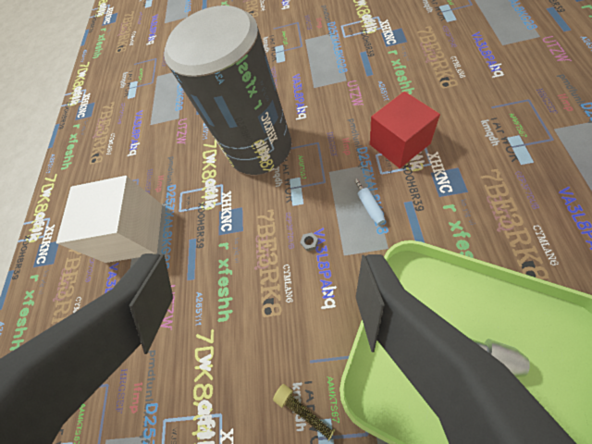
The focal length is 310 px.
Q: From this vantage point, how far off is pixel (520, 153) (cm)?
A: 25.7
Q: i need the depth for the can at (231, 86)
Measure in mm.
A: 202
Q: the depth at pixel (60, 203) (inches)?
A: 13.0
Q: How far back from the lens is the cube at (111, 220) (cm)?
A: 24.0
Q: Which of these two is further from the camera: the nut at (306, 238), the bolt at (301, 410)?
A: nut
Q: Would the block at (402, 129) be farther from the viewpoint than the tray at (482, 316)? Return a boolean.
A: True
